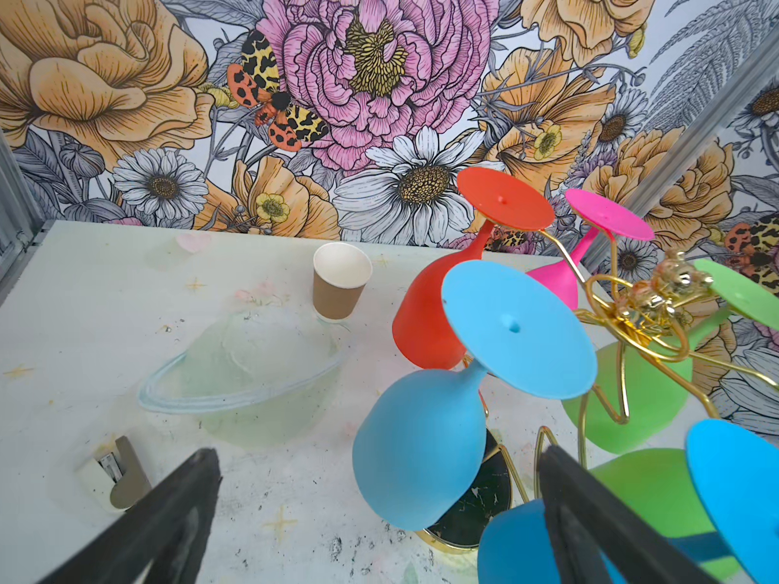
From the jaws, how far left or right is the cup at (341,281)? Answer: 5.0 cm left.
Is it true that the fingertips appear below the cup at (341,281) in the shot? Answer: Yes.
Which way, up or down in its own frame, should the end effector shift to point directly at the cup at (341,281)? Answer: Down.
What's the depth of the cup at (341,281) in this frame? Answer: Roughly 46.1 cm.
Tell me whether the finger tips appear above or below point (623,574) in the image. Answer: Above.
